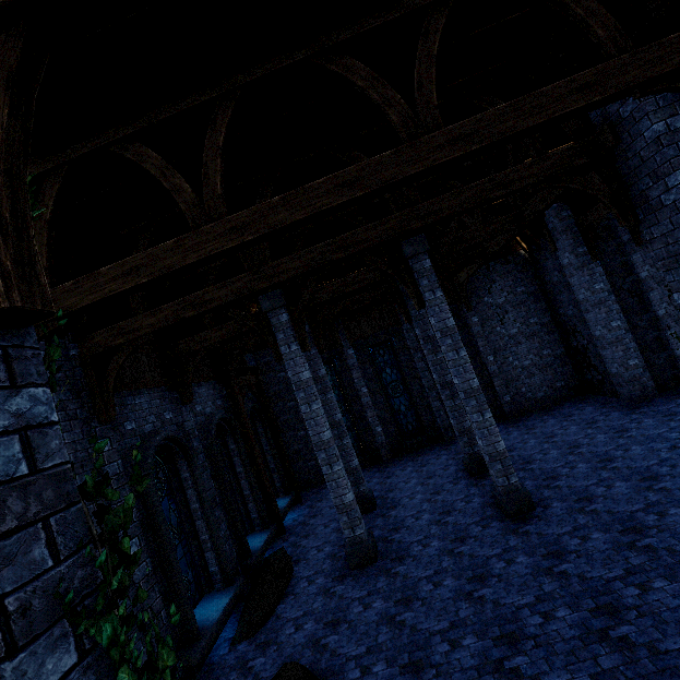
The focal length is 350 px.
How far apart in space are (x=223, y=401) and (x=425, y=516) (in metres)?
7.52

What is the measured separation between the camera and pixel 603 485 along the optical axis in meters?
8.37

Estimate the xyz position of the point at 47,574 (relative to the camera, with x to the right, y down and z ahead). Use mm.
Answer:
(-1203, 966, 1425)

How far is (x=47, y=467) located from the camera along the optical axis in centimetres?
159

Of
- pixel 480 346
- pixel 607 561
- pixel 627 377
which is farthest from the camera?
pixel 480 346

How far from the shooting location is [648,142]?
17.7 ft

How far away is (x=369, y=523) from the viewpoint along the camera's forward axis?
1079 cm

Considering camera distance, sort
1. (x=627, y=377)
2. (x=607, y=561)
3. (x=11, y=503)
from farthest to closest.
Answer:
(x=627, y=377) > (x=607, y=561) > (x=11, y=503)

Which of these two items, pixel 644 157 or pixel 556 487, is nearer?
pixel 644 157

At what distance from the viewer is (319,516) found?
12.8 metres

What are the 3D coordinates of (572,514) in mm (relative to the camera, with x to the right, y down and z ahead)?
(5101, 3837, 7689)

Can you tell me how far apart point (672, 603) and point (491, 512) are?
413cm

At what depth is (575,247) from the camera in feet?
43.0

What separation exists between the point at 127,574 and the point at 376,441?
15.7 m

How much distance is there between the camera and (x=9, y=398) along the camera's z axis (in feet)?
5.02

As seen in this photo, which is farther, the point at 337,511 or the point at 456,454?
the point at 456,454

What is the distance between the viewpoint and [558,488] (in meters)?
8.93

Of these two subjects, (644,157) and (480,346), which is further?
(480,346)

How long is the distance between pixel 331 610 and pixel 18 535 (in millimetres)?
7864

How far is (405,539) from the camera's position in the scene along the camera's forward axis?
9.11m

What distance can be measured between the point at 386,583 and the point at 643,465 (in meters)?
6.85

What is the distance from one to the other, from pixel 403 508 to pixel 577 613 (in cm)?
604

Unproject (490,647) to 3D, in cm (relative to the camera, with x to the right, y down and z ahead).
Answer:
(227, 463, 526)
